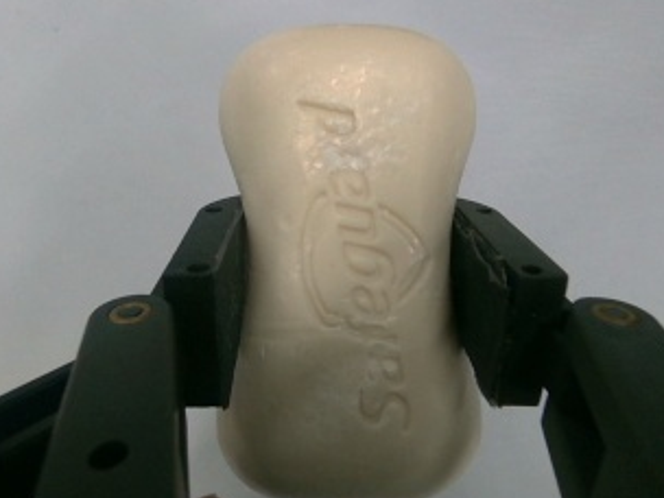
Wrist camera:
farther from lens, the spot at pixel (x=575, y=127) or the spot at pixel (x=208, y=335): The spot at pixel (x=575, y=127)
more distant of the spot at pixel (x=18, y=7) / the spot at pixel (x=337, y=453): The spot at pixel (x=18, y=7)
the spot at pixel (x=114, y=199) depth (from camera): 17.4 cm
the spot at pixel (x=339, y=319) observed depth: 8.8 cm
the spot at pixel (x=18, y=7) to the spot at pixel (x=208, y=335) dist: 17.9 cm
